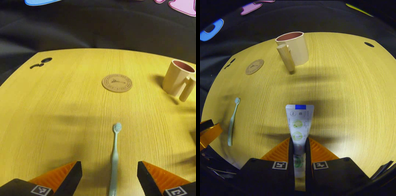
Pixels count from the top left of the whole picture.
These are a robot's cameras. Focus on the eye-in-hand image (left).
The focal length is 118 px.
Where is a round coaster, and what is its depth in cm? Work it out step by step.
Pixel: (117, 83)
Endpoints: (101, 83), (132, 83)
Size in pixels = 132 − 101 = 31 px
Actual size ≈ 9.4 cm
Depth = focal length × actual size ÷ size in pixels = 118 × 9.4 ÷ 31 = 35.8 cm
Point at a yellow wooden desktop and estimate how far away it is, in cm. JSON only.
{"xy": [52, 116], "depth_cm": 24.5}
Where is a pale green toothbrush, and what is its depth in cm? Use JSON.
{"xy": [113, 164], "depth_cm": 18.5}
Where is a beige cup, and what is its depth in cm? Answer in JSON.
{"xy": [177, 80], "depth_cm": 27.9}
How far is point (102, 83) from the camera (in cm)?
33.9
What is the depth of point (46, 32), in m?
0.39
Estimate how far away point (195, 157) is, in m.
0.19
